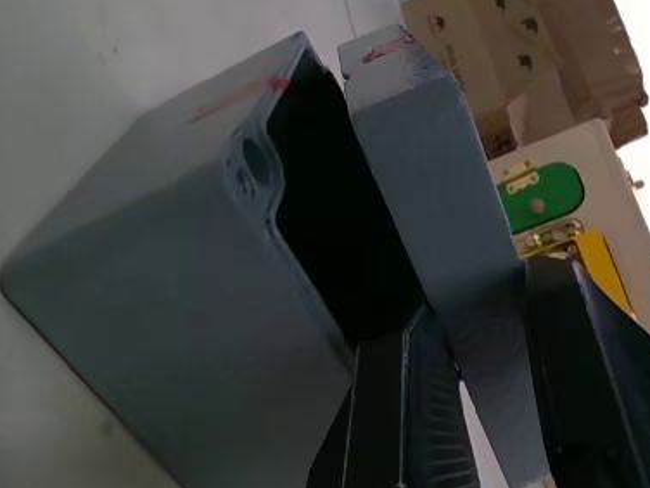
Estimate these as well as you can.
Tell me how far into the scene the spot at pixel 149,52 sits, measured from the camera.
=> Depth: 16.3 centimeters.
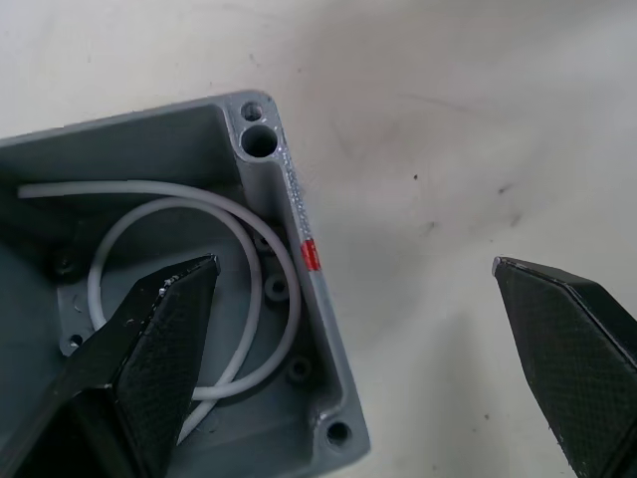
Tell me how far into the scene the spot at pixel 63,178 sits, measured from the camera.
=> Depth: 9.1 centimeters.
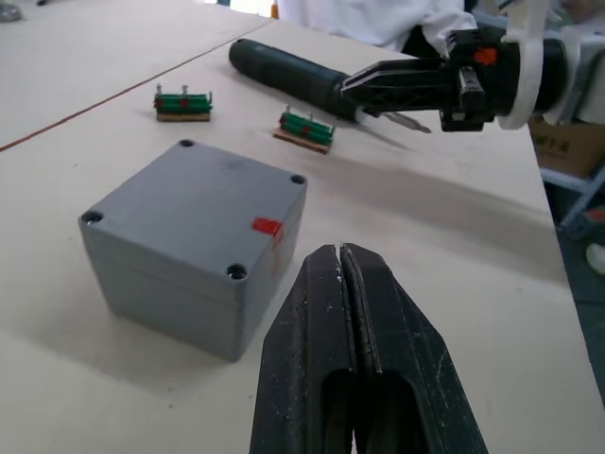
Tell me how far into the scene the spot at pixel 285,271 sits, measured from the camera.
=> Depth: 21.4 centimeters.
